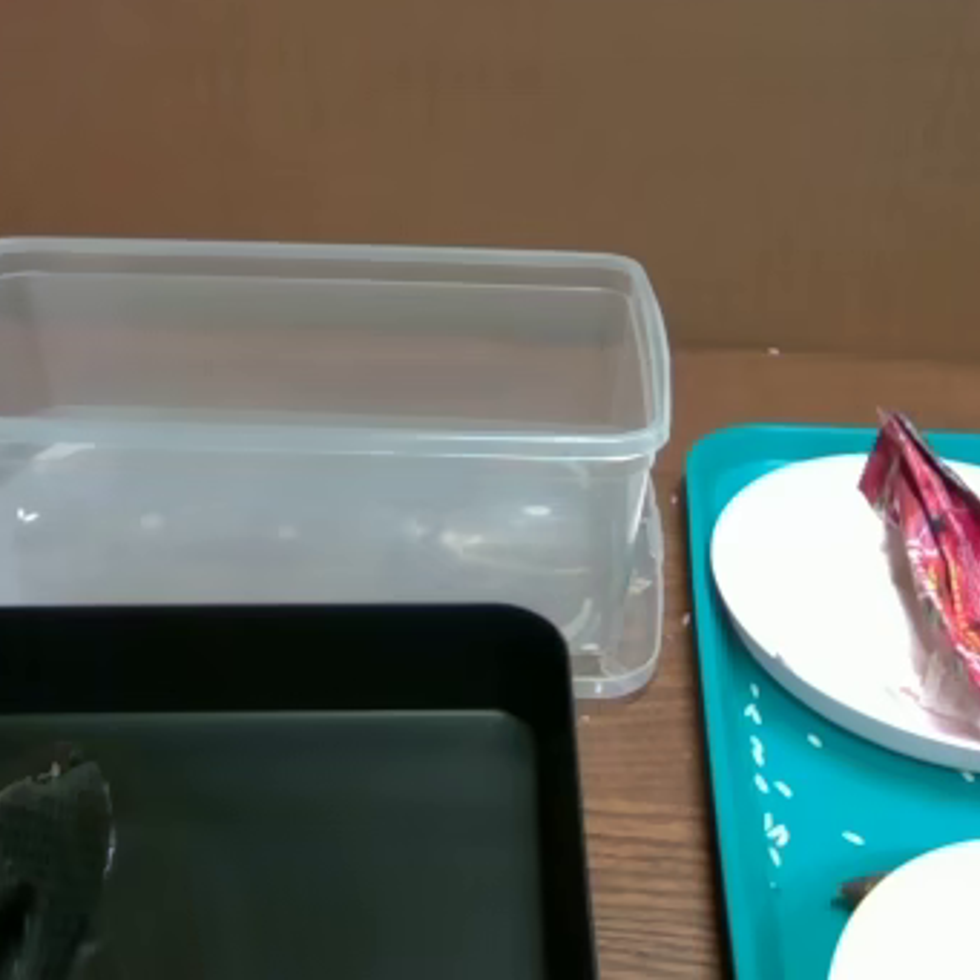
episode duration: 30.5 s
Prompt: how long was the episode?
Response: 30.5 s

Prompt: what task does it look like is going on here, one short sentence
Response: It looks like a table is being cleared of used dishes and food scraps.

Prompt: Say whether the teal tray at (757, 783) is less than 310 millimetres from the pincer tips. Format: JSON
Response: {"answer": true}

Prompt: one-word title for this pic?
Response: Cleanup

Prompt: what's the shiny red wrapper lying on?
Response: a white plate

